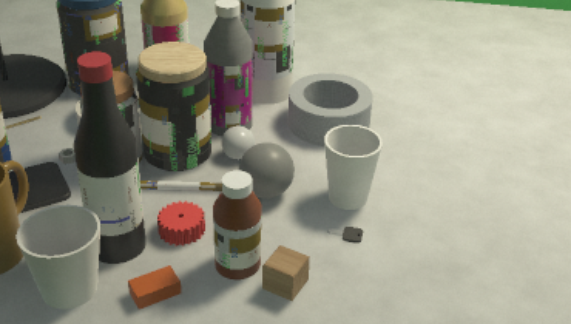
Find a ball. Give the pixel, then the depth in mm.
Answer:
(267,168), 875 mm

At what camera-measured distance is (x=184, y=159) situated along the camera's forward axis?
941mm

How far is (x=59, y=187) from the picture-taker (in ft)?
2.99

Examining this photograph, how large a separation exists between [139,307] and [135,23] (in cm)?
64.9

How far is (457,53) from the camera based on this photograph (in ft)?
4.06

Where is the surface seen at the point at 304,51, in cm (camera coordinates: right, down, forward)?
(3.1, -18.0, 122.5)

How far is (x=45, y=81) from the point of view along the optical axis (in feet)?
3.58

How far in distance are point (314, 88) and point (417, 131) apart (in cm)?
15.7

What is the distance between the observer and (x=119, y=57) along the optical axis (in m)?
1.07

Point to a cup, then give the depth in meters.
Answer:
(351, 170), 0.860 meters

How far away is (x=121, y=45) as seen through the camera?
3.496 ft

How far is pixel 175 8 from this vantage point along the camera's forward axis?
41.88 inches

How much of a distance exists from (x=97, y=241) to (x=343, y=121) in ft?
1.23

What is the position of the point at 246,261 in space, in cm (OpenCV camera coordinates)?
(-4.1, 10.3, 79.5)

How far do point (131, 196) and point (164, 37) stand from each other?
0.36 m

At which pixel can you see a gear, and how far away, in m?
(181, 222), 0.845 m

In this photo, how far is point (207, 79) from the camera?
0.91 meters
